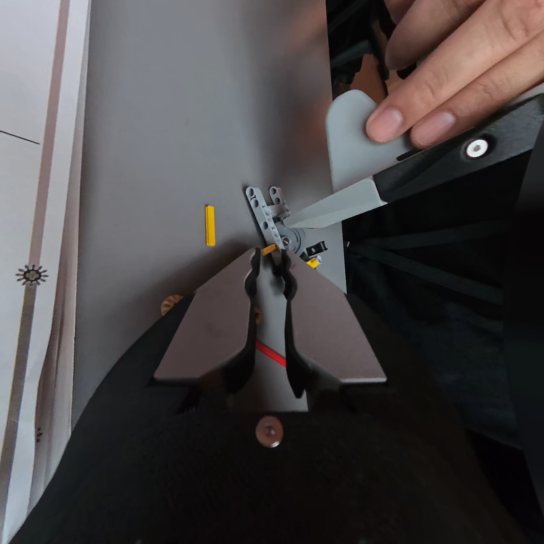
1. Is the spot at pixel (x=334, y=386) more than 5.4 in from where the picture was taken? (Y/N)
N
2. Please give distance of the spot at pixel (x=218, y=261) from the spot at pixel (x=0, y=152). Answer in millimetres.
About 88 mm
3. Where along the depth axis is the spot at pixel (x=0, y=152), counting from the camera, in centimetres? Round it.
About 7 cm
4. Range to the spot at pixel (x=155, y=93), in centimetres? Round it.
About 12 cm
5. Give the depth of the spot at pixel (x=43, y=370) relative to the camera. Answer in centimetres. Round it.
About 7 cm
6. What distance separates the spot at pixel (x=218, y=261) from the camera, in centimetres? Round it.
About 14 cm
